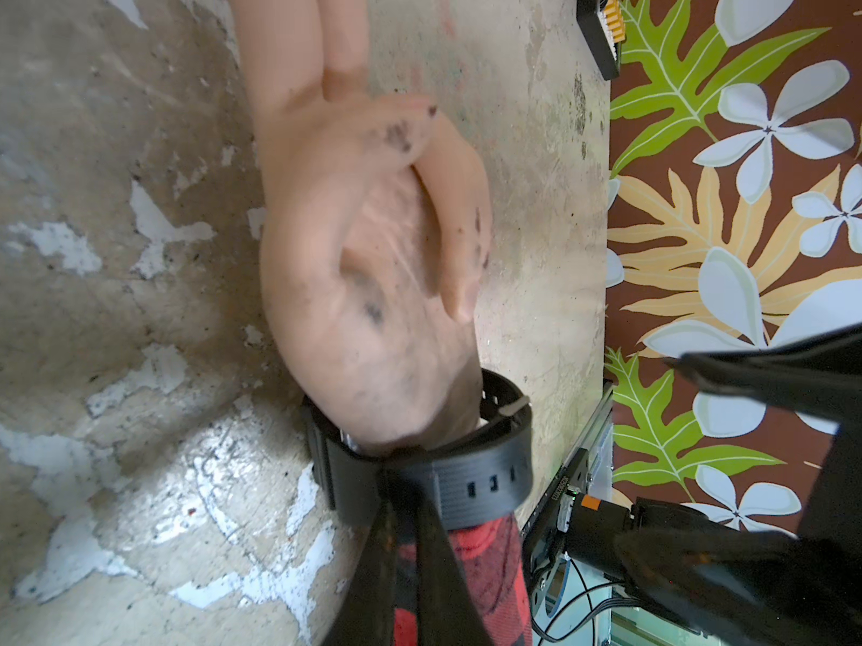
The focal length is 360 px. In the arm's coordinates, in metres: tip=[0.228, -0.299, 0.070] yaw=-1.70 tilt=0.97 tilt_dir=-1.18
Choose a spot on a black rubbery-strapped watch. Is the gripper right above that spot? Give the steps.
Black rubbery-strapped watch: at (473, 476)
Spot straight below the gripper: (354, 495)
Offset right in the picture: about 0.014 m
Offset up in the picture: about 0.010 m
Picture right, in the arm's axes = (cos(yaw), sin(yaw)) = (cos(-1.70), sin(-1.70)) = (-0.129, -0.992)
Picture up, in the arm's axes = (-sin(yaw), cos(yaw)) = (0.992, -0.129)
Move = offset right * picture right + offset up * picture up = 0.014 * (-0.129, -0.992) + 0.010 * (0.992, -0.129) = (0.008, -0.015) m
New position = tip + move = (0.228, -0.299) + (0.008, -0.015) = (0.236, -0.314) m
Length of the move = sqrt(0.008^2 + (-0.015)^2) = 0.017 m
Lined up (within 0.02 m)? 0.017 < 0.02, so yes
